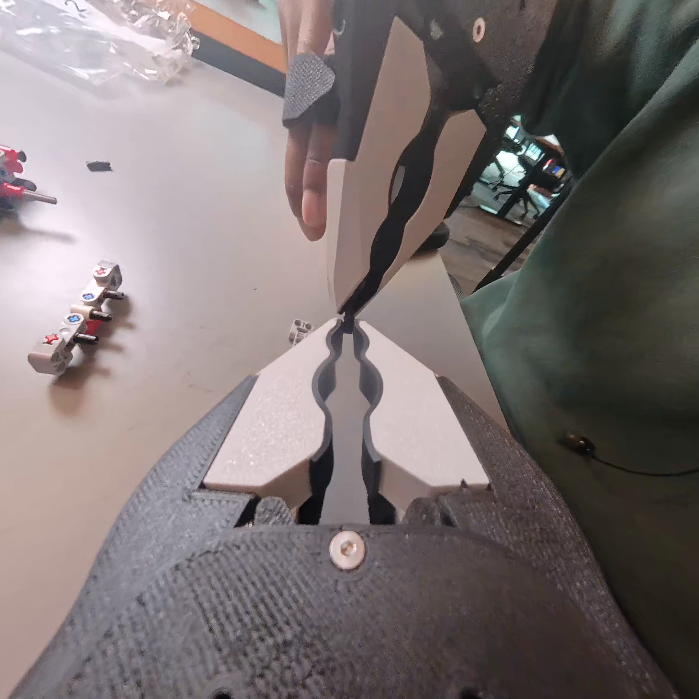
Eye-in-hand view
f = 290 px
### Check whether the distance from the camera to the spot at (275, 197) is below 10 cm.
no

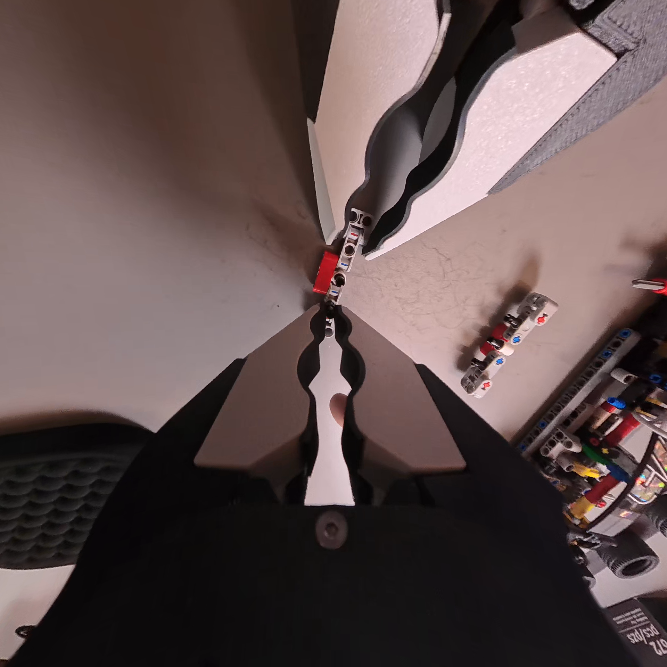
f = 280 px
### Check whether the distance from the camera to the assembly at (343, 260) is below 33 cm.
yes

